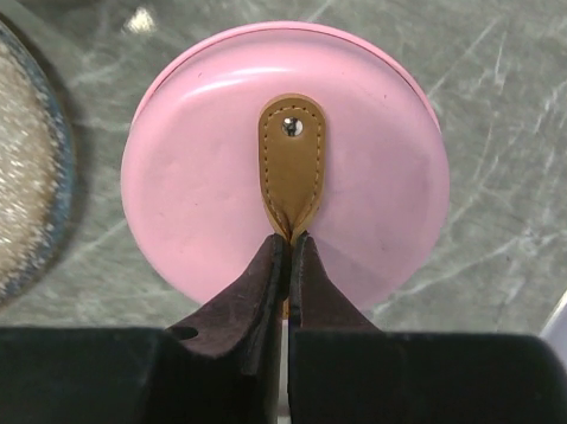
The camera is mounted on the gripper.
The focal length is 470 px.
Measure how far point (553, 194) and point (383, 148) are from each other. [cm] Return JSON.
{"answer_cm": 39.5}
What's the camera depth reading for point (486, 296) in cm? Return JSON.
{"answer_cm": 46.6}
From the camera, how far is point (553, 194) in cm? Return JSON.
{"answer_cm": 44.7}
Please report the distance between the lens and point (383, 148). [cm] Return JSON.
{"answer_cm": 13.3}
